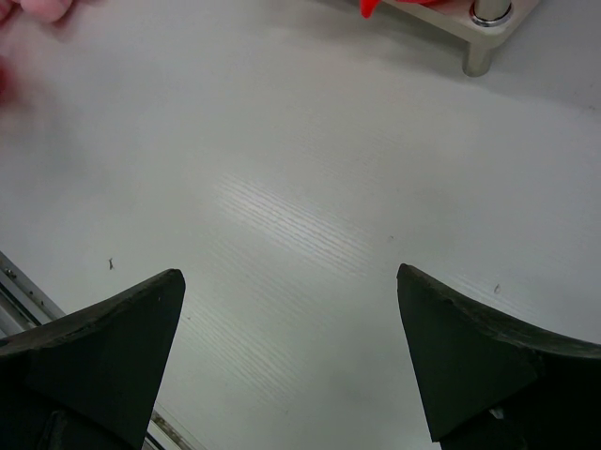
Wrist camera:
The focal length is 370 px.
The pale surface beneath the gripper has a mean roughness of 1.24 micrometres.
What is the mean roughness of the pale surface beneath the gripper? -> Its mean roughness is 1.24 micrometres.
The shelf leg at column 484, row 51 closer than 20 in to the fingertips? Return a boolean. -> true
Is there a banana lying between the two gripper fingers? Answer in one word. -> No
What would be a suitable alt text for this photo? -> A wrist-camera view of two dark gripper fingers above a mostly empty pale surface, with pink and red items at the top edges.
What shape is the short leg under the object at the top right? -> The short leg is cylindrical.
